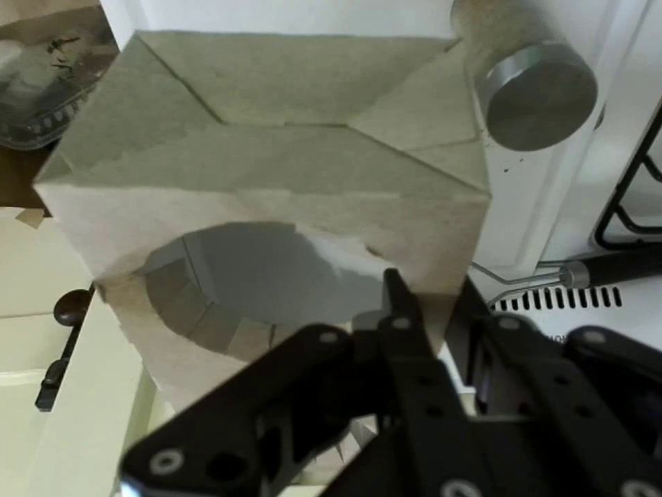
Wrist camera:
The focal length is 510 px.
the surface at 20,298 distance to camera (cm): 77.4
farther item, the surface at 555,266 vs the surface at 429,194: surface at 555,266
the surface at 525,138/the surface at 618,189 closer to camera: surface at 525,138
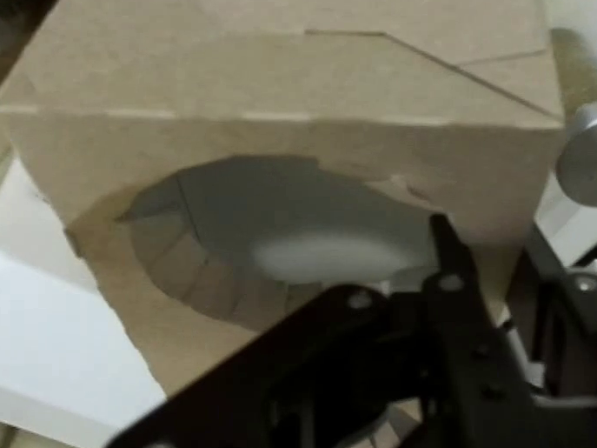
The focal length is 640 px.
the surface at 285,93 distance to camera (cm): 12.2
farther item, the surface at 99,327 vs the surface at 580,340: surface at 99,327
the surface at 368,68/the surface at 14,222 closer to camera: surface at 368,68
